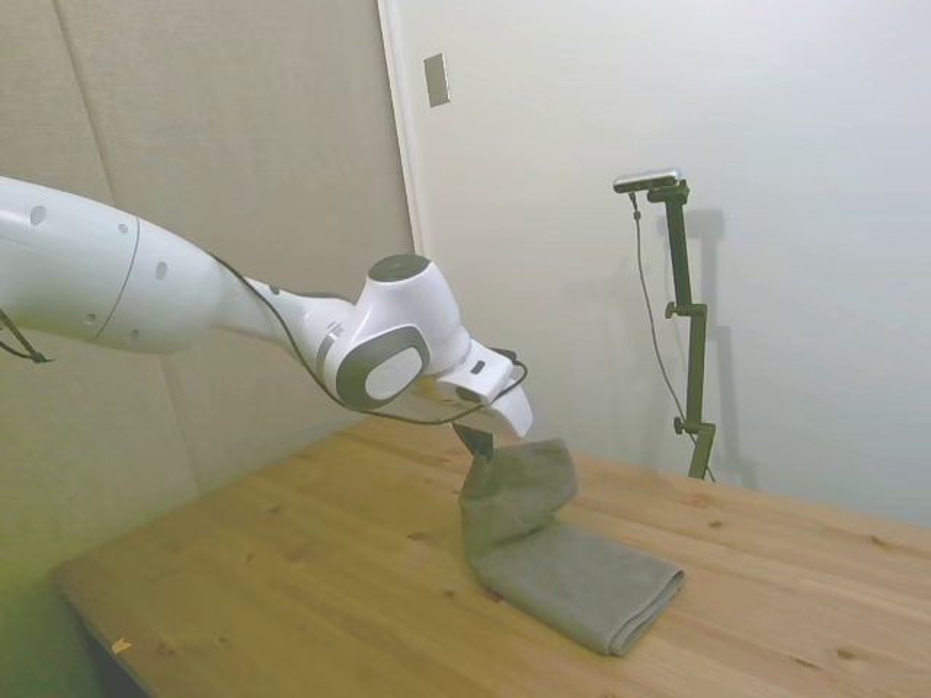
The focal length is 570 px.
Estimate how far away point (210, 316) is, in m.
0.491
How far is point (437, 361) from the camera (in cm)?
66.3
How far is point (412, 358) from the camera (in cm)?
61.6
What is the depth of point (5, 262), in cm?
38.2
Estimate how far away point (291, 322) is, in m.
0.657
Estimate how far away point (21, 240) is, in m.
0.387
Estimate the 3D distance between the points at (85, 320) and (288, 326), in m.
0.245
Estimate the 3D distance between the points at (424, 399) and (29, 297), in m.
0.463
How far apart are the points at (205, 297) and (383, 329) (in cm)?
18.3
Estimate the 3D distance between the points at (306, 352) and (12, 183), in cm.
30.6
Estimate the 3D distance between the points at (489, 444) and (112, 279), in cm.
52.3
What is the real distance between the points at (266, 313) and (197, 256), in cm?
15.8
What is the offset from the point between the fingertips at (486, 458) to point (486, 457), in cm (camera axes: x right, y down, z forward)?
-0.1, -0.6, -2.1
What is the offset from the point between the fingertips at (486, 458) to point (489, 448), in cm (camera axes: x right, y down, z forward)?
0.3, -1.9, -2.1
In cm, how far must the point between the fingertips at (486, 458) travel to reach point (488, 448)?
3.2
